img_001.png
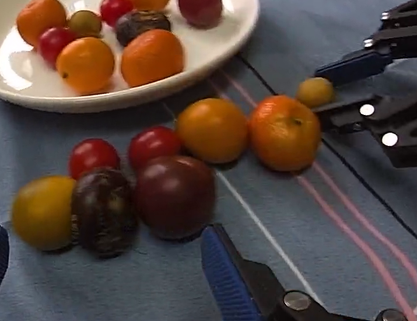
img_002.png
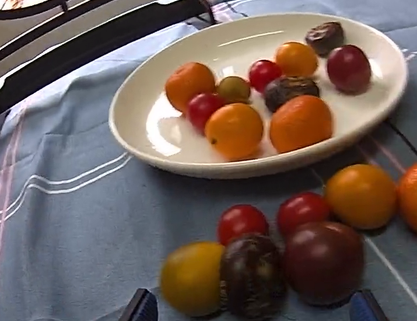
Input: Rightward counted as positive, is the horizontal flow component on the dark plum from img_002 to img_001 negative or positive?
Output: negative
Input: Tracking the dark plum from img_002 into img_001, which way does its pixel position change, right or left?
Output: left
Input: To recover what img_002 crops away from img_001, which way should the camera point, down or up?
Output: down
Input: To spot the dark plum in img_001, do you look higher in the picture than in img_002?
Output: yes
